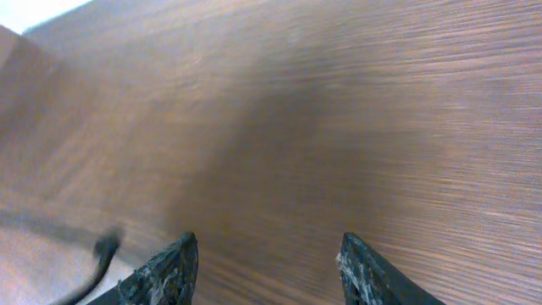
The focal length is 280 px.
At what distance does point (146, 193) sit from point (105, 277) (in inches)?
3.26

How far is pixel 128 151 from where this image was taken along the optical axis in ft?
0.994

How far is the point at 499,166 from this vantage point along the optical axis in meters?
0.135

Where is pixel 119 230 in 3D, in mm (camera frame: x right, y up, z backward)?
(-143, -76, -263)

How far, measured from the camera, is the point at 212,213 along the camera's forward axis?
214 mm

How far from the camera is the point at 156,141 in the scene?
0.283 metres

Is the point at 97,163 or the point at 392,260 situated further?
the point at 97,163

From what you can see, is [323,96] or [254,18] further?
[254,18]

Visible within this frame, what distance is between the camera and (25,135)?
0.482m

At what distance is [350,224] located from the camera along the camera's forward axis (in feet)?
0.526

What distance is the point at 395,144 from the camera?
0.537ft

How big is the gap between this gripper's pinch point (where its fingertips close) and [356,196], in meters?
0.087

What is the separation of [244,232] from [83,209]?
22.4 cm

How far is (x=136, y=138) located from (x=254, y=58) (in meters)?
0.159

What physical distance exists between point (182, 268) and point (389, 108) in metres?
0.151

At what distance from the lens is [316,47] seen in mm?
220

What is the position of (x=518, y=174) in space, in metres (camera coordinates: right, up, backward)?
(0.120, -0.011, -0.130)

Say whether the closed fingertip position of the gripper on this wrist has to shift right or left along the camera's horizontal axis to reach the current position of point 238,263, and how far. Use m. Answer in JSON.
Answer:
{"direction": "left", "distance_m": 0.020}

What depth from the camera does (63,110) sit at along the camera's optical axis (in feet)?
1.435

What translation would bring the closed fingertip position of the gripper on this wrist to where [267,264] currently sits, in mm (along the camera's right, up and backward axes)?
(-1, -38, -82)

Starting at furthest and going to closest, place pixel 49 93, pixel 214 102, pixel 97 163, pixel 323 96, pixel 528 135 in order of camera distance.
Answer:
pixel 49 93
pixel 97 163
pixel 214 102
pixel 323 96
pixel 528 135

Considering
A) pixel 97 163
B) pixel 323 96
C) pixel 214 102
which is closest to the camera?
pixel 323 96

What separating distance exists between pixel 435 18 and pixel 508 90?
67mm

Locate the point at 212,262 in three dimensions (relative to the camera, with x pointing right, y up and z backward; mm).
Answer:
(-40, -80, -198)

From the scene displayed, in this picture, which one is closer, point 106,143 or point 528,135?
point 528,135

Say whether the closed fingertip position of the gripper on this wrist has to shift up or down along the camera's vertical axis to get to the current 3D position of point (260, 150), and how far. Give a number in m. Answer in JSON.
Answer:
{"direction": "up", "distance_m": 0.036}

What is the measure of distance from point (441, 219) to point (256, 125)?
14.0 cm
